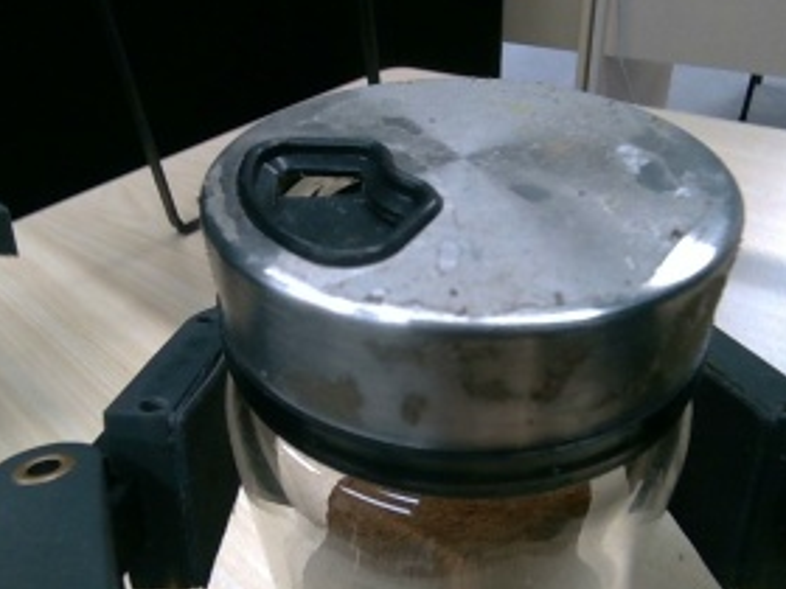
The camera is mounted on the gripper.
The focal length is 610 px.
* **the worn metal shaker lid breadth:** 0.050 meters.
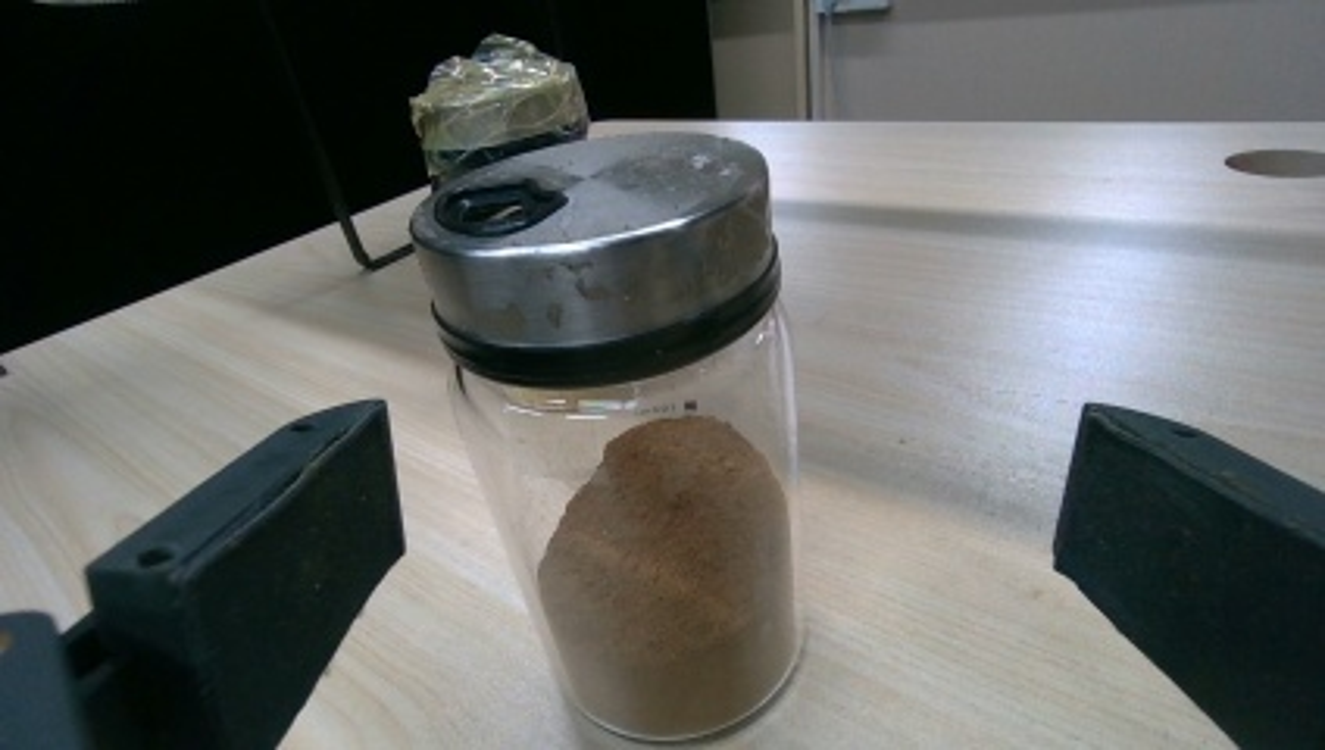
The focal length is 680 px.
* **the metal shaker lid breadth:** 0.048 meters.
